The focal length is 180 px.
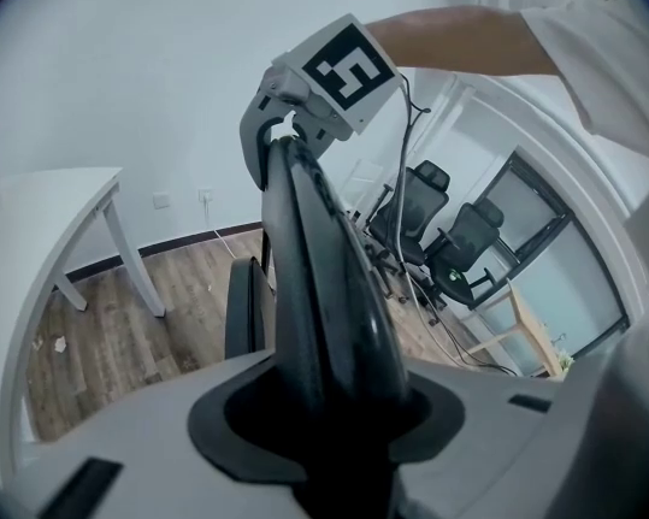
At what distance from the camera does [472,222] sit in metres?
1.425

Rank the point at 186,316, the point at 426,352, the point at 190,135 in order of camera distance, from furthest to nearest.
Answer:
the point at 426,352 > the point at 186,316 > the point at 190,135

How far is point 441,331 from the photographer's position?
1.576 metres

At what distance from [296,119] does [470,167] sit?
212.2cm

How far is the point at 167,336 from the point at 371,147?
2263mm

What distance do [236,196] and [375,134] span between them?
4.791ft

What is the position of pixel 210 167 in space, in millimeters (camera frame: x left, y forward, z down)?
(640, 860, -515)

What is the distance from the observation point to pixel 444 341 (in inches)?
59.07

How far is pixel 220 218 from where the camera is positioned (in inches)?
45.46

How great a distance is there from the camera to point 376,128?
1.529 metres

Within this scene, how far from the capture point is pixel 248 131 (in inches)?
5.93

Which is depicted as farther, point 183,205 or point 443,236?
point 443,236

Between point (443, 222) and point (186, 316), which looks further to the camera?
point (443, 222)

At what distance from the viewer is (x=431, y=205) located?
154.5 cm

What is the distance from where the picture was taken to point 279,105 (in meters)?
0.135

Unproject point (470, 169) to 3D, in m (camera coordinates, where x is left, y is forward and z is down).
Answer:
(-1.471, 1.438, -0.921)

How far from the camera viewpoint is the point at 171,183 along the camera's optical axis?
0.754m

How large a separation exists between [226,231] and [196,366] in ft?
3.058

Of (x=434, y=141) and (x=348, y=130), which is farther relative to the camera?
(x=434, y=141)

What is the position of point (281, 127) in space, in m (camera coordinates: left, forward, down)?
(0.268, 0.969, -0.823)

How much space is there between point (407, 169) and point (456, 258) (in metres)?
1.004

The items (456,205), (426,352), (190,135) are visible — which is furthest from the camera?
(456,205)

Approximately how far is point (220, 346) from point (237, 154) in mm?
1058
